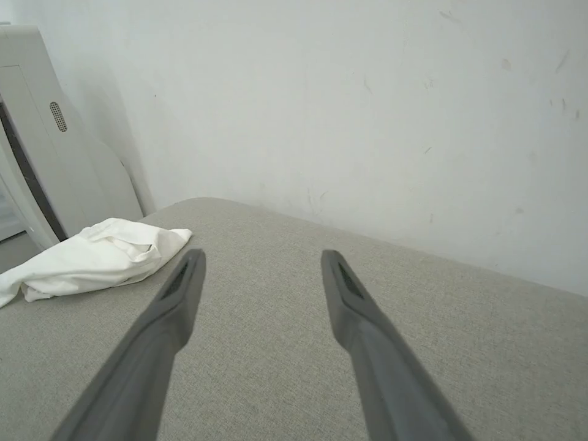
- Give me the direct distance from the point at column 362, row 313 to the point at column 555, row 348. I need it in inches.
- around 13.8 in
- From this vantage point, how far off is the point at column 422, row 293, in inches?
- around 15.1 in
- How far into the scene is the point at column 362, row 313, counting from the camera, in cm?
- around 8.3 cm
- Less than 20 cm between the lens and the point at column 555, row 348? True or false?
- false
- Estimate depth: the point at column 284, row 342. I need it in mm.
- around 315 mm
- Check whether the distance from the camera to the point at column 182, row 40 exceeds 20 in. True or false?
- true
